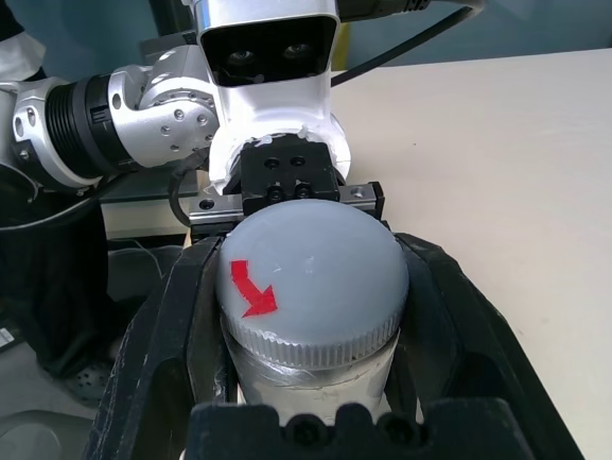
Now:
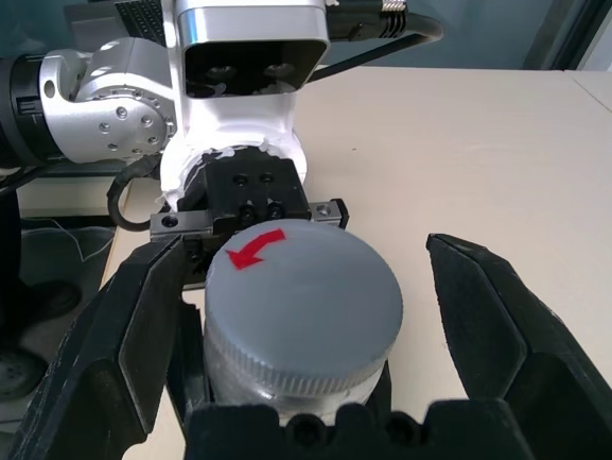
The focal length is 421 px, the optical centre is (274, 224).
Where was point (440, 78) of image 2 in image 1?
[506, 66]
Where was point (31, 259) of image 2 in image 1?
[117, 277]
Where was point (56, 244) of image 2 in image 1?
[138, 263]
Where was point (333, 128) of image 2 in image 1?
[391, 126]
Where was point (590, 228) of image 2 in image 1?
out of view
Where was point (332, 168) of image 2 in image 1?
[390, 165]
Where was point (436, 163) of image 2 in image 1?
[503, 151]
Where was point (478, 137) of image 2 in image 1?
[551, 122]
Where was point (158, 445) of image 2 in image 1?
hidden
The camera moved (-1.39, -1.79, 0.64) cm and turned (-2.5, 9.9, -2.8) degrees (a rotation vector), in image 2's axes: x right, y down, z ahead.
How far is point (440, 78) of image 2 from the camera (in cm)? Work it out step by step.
In image 1: (506, 66)
Lens distortion: small
With the camera's turn undone = (506, 66) rotated by (2.5, -9.9, 2.8) degrees = (429, 67)
Disparity in x = 429 - 440 = -11 px
Pixels from centre = 429 - 274 = 155 px
Depth = (focal length × move right - pixels from centre × move ahead) / disparity = (421 × (-1.39) - 155 × 0.64) / (-11) = (-585.19 - 99.2) / (-11) = -684.39 / (-11) = 62.2 cm
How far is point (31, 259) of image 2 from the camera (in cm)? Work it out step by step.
In image 1: (117, 277)
Lens distortion: small
With the camera's turn undone = (117, 277) rotated by (2.5, -9.9, 2.8) degrees = (26, 252)
Disparity in y = 252 - 259 = -7 px, too small to triangulate
Depth by eye ≈ 110.9 cm
